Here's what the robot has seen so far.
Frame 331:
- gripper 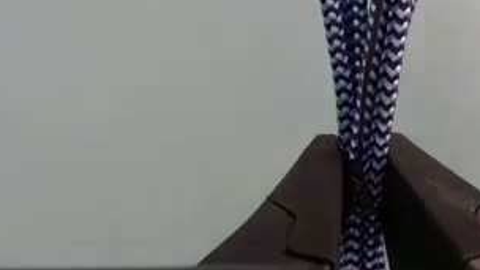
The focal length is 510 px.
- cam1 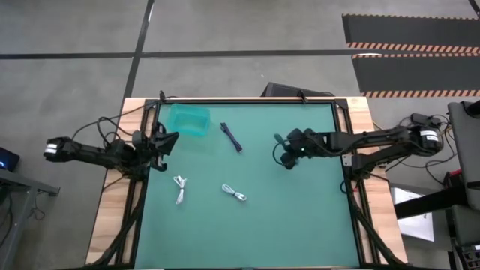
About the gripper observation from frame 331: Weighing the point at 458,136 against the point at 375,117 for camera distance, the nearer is the point at 375,117.
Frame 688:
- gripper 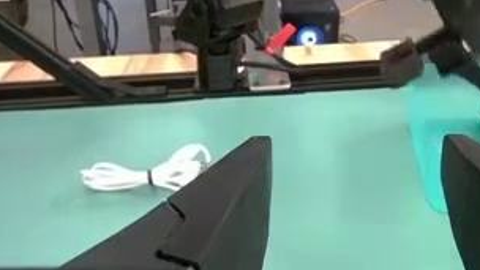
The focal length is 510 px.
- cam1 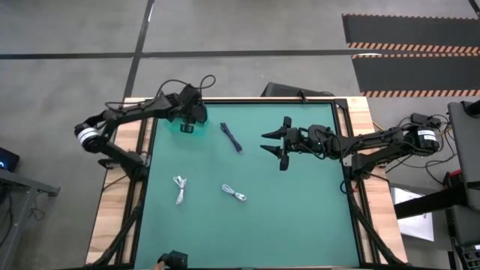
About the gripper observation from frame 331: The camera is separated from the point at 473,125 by 0.230 m.
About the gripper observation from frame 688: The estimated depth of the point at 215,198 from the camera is 0.079 m.
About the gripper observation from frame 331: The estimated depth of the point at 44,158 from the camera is 0.242 m.
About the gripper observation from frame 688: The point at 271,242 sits 0.416 m from the camera.
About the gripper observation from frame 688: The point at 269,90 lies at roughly 0.613 m from the camera.
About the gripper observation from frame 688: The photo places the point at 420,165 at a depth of 0.474 m.
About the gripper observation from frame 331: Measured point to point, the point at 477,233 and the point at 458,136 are 0.182 m apart.
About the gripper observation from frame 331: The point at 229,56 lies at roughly 0.237 m from the camera.
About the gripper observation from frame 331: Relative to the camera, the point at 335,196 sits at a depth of 0.077 m.
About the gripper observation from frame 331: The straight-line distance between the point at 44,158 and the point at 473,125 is 0.194 m.
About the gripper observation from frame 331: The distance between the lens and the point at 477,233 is 0.063 m.
